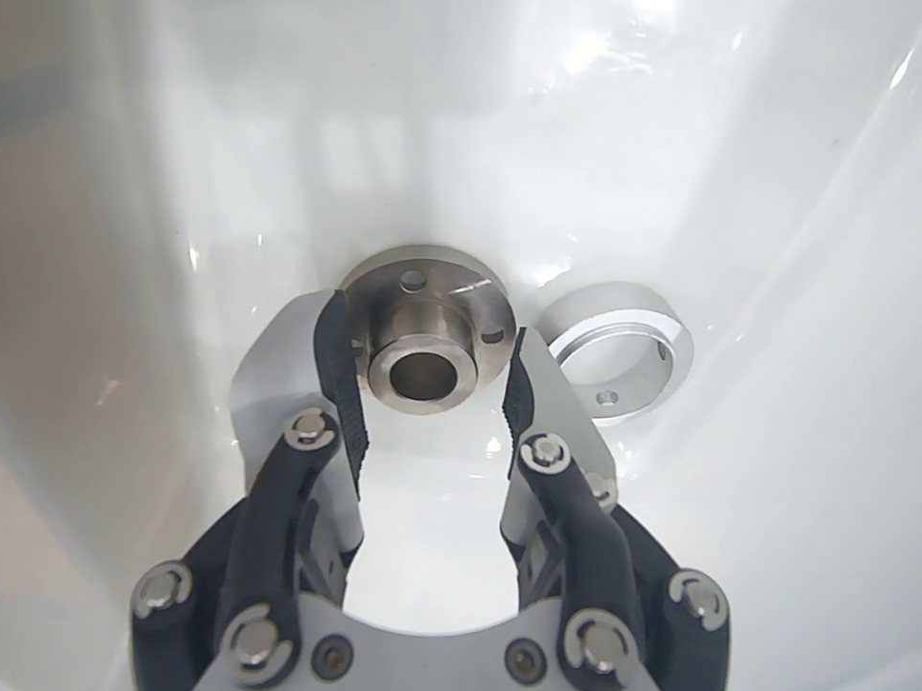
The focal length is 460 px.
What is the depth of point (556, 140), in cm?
10.9
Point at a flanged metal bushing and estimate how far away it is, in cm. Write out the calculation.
Pixel: (432, 323)
Opposite edges: (416, 246), (448, 407)
Apparent size = √((448 − 416)² + (407 − 246)²) = 164 px
Physical size ≈ 4.5 cm
Distance = focal length × physical size / apparent size = 460 × 4.5 / 164 = 12.6 cm
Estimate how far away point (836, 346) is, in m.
0.155
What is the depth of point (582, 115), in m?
0.105
